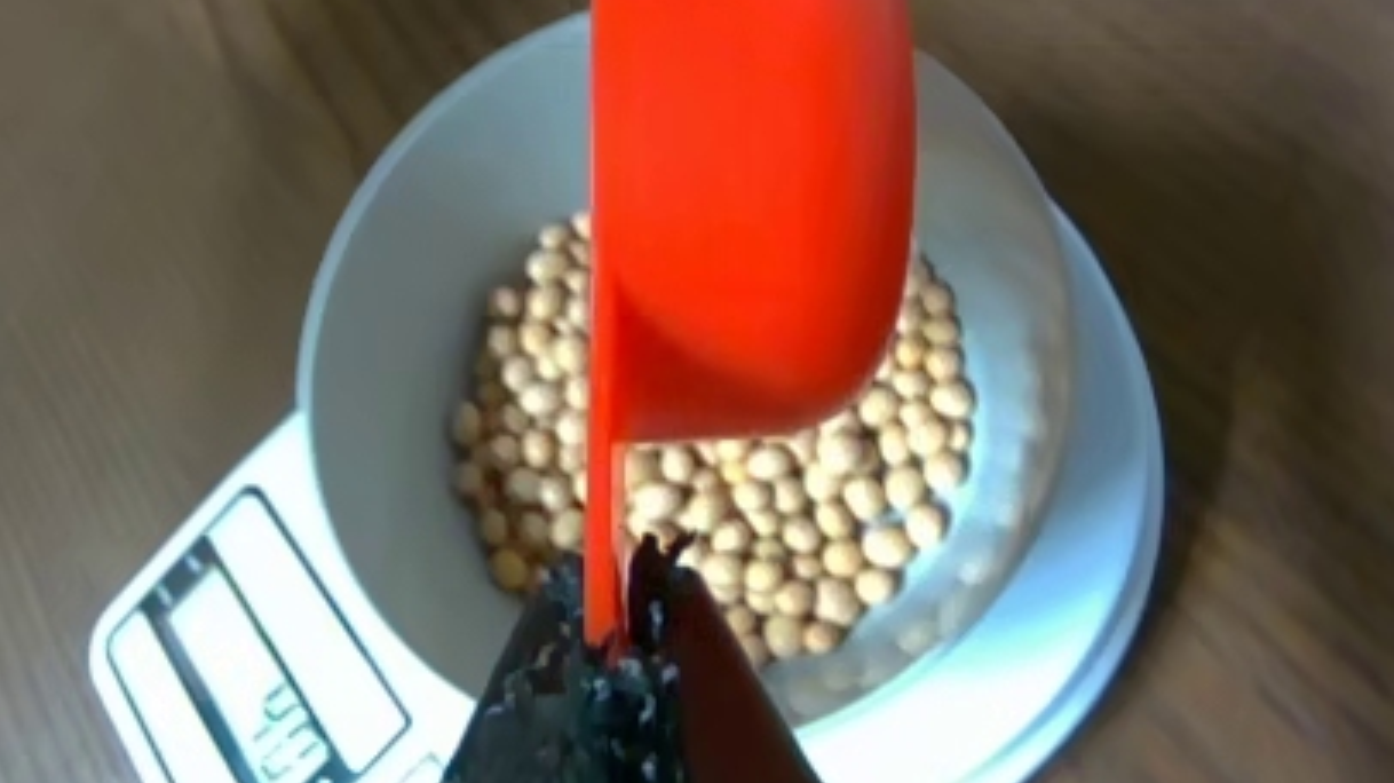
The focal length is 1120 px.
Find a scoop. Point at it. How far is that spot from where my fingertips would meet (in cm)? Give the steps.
Where the fingertips would meet: pixel (584, 678), depth ~ 9.5 cm
Scoop: pixel (753, 104), depth ~ 9.3 cm
Ahead = object depth - fingertip depth = 9.3 - 9.5 = -0.2 cm
Right of the fingertips ~ 1.4 cm
Down from the fingertips ~ -4.9 cm
Total distance = sqrt(ahead**2 + right**2 + down**2) = sqrt((-0.2)**2 + 1.4**2 + (-4.9)**2) = 5.1 cm
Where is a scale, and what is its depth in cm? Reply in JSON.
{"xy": [290, 722], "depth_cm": 23.4}
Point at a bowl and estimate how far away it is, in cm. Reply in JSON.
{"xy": [478, 176], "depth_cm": 20.7}
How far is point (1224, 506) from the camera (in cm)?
21.3
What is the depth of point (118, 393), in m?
0.304
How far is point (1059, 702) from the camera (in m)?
0.185
